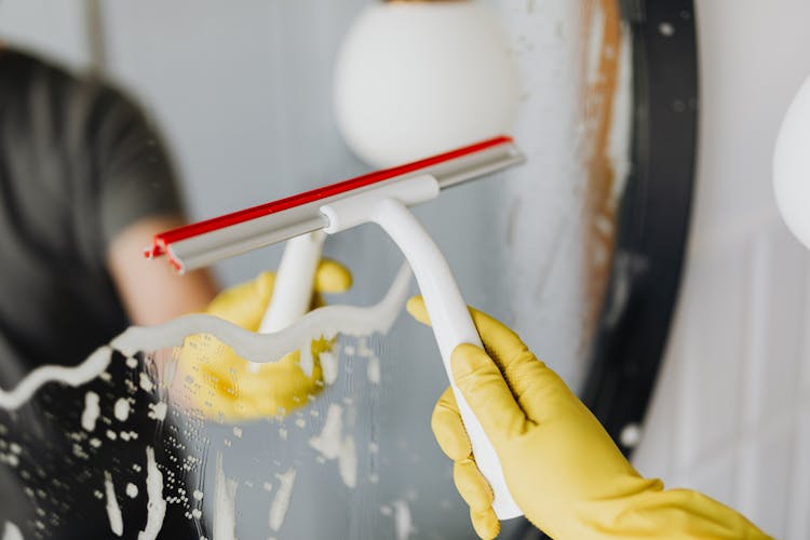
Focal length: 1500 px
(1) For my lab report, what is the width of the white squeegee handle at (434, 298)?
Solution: Around 0.020 m, I'd say.
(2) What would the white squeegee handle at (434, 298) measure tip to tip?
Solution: About 0.200 m.
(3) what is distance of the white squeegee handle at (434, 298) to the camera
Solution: About 0.847 m from the camera.
